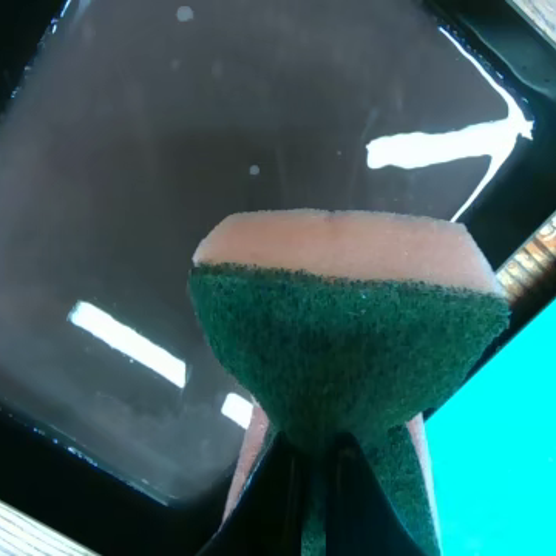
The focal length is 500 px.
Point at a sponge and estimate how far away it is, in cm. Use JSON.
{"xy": [349, 303], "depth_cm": 8.1}
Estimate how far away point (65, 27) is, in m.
0.185
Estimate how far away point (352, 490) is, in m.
0.069
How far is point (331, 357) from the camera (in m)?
0.083
